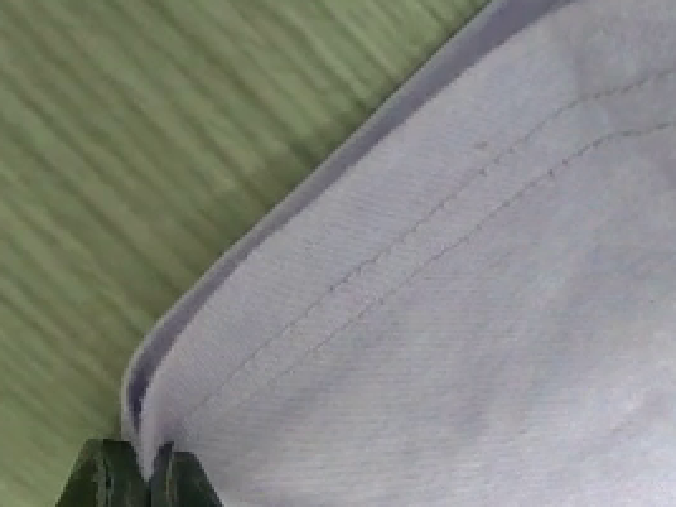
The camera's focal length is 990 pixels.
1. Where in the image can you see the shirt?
(x=568, y=303)
